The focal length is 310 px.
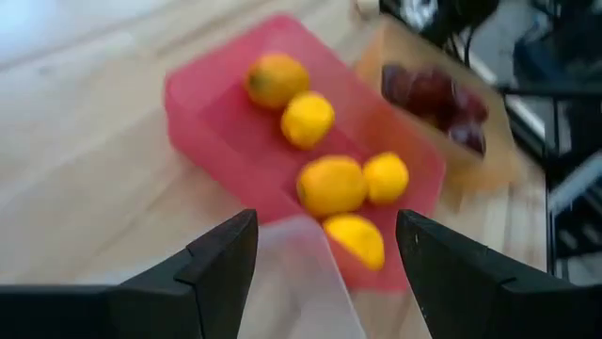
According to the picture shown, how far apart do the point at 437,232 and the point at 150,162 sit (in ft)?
0.81

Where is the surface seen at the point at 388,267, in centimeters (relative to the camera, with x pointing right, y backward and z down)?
(8.1, -28.9, 9.1)

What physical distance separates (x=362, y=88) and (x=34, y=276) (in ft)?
1.07

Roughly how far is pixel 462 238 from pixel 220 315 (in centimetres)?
6.4

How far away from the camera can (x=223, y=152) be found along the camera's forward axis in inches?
9.22

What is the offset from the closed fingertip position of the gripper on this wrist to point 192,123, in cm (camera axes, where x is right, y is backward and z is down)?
(-9.4, -12.0, -5.5)

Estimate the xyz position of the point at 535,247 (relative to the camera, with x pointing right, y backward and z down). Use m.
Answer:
(0.371, -0.481, 0.120)

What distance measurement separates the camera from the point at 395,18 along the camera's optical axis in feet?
1.93

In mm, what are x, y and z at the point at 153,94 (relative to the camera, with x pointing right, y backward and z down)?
(-143, -291, -74)

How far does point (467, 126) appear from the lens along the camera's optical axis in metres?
0.42

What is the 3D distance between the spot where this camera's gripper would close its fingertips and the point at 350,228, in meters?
0.17

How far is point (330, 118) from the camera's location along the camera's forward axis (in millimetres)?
322

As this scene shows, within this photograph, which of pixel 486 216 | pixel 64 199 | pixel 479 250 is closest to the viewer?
pixel 479 250

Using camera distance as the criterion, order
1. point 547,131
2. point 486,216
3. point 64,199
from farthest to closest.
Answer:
point 547,131 → point 486,216 → point 64,199

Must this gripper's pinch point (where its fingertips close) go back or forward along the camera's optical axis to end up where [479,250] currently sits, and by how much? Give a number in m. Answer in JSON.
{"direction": "back", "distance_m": 0.036}

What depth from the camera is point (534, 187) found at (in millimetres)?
570

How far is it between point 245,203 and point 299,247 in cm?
6.3

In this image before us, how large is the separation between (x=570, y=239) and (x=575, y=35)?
214.3 centimetres

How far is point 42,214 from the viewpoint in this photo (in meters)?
0.21

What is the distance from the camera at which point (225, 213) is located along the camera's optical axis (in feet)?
0.90

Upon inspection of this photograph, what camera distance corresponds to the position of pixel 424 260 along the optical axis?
0.09 metres

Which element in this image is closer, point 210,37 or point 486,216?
point 210,37

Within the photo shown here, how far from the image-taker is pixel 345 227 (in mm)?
272

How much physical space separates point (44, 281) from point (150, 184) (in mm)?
94

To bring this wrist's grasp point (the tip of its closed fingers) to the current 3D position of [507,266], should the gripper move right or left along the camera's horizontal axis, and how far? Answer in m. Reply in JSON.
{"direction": "right", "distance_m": 0.034}

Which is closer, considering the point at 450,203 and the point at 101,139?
the point at 101,139

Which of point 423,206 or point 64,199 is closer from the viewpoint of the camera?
point 64,199
